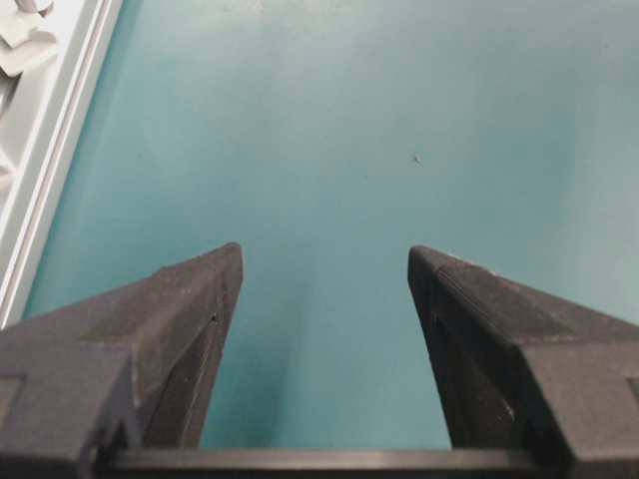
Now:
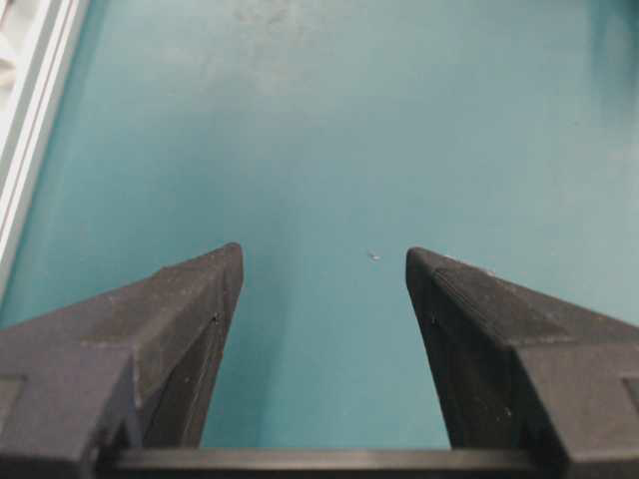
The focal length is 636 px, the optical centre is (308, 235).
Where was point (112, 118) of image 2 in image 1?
[167, 31]
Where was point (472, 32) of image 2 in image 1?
out of view
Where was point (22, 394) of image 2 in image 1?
on the gripper
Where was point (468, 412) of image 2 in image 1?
on the gripper
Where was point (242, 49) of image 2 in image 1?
out of view
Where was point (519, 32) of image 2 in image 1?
out of view
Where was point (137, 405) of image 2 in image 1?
on the gripper
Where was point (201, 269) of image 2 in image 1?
on the gripper
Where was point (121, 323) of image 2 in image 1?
on the gripper
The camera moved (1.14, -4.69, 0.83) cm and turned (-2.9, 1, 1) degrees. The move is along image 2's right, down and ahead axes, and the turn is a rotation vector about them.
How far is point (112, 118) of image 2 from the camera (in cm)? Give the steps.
Same point in image 1: (167, 31)
Lens distortion: small
Corrected for the turn = (167, 31) rotated by (2.9, -1, -1) degrees = (149, -3)
Shift in y = -3 - 118 = -121 px
Pixels from centre = -3 - 235 = -238 px
Depth = (focal length * move down - pixels from centre * move ahead) / shift = (636 * (-4.69) - (-238) * 0.83) / (-121) = (-2982.84 - (-197.54)) / (-121) = -2785.3 / (-121) = 23.0 cm
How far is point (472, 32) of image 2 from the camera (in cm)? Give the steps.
Same point in image 1: out of view, so can't triangulate
Estimated depth ≈ 24.7 cm
